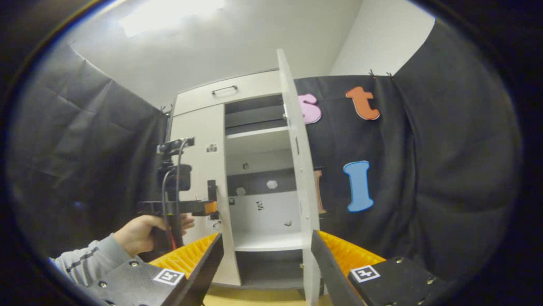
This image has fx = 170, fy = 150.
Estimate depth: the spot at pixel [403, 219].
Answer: Approximately 632 mm.
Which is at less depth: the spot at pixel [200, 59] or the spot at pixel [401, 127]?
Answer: Looks like the spot at pixel [401, 127].
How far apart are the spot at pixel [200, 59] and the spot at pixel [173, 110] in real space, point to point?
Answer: That's roughly 1331 mm.
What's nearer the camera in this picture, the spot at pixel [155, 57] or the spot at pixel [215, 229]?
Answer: Should be the spot at pixel [215, 229].
